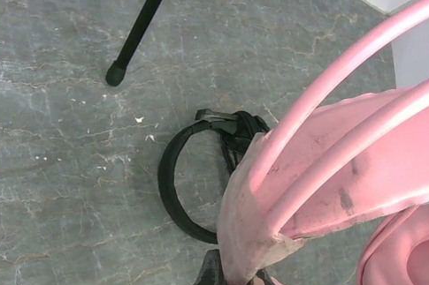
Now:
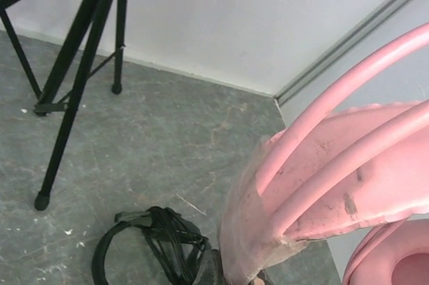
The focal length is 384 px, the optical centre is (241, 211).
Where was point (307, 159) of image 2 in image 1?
moved
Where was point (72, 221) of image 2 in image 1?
[145, 108]
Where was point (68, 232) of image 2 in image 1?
[139, 120]
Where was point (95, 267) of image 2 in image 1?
[163, 168]
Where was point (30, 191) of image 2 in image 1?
[103, 59]
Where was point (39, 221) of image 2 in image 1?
[108, 99]
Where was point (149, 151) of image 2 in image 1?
[242, 44]
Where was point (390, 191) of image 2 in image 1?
moved
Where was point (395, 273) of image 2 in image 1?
moved
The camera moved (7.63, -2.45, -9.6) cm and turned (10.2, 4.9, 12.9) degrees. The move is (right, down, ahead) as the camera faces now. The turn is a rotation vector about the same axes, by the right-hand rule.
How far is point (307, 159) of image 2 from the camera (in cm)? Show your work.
In image 1: it moved, so can't triangulate
Depth ≈ 10.4 cm
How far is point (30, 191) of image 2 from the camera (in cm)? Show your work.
In image 1: (103, 59)
Lens distortion: small
With the camera's turn undone = (103, 59) rotated by (-10.2, -4.9, -12.9) degrees = (49, 166)
Parallax in y = 166 − 191 = -25 px
Pixels from centre = 166 − 211 = -45 px
Depth = (focal length × move down − pixels from centre × move ahead) ÷ parallax = (384 × (-2.45) − (-45) × (-9.6)) ÷ (-25) = (-940.8 − 432) ÷ (-25) = -1372.8 ÷ (-25) = 54.9 cm
